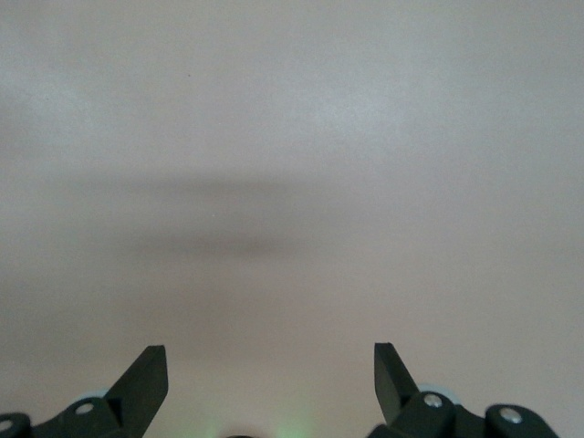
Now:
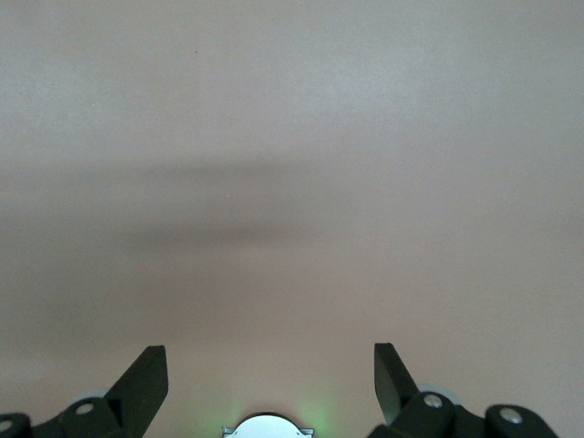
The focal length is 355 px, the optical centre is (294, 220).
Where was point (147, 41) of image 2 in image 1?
[142, 63]
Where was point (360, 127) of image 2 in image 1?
[345, 154]
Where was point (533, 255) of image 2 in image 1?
[511, 285]
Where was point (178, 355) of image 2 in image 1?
hidden
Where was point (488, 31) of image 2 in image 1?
[469, 69]
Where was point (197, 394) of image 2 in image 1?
[173, 414]
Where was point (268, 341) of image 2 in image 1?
[247, 362]
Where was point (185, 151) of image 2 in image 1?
[173, 170]
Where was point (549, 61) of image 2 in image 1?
[526, 101]
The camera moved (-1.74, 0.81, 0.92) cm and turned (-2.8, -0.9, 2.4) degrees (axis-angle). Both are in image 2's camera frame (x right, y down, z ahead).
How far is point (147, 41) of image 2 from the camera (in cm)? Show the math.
In image 1: (142, 63)
Lens distortion: small
Corrected for the turn = (142, 63) rotated by (2.8, 0.9, -2.4) degrees = (138, 50)
Shift in x = 138 - 147 = -9 px, too small to triangulate
Depth by eye ≈ 51.9 cm
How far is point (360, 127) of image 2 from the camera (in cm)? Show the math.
In image 1: (345, 154)
Lens distortion: small
Corrected for the turn = (345, 154) rotated by (2.8, 0.9, -2.4) degrees = (348, 133)
Shift in x = 348 - 360 = -12 px
Pixels from centre = 348 - 294 = 54 px
Depth = (focal length · move right - pixels from centre · move ahead) / shift = (355 · (-1.74) - 54 · 0.92) / (-12) = (-617.7 - 49.68) / (-12) = -667.38 / (-12) = 55.6 cm
